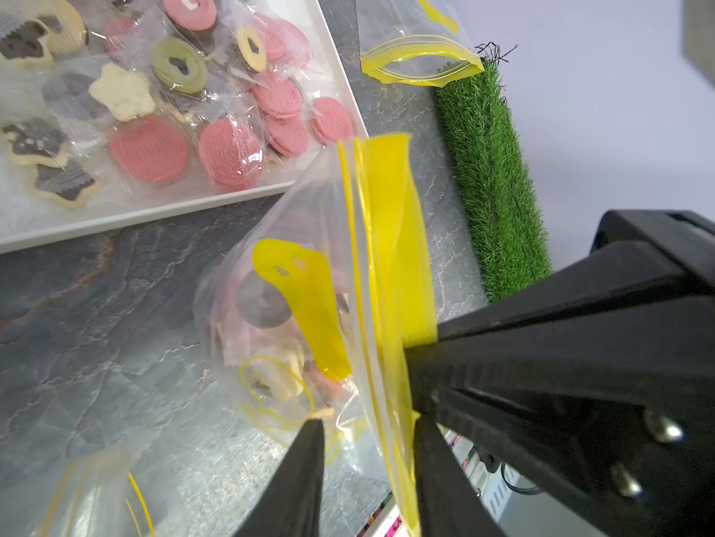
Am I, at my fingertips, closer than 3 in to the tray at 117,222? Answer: no
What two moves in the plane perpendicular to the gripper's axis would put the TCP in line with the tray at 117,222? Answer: 151 mm to the left and 26 mm up
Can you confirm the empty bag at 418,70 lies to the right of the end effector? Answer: yes
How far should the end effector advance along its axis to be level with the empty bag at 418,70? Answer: ~390 mm
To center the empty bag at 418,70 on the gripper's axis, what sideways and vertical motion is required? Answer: 72 mm to the right and 122 mm up
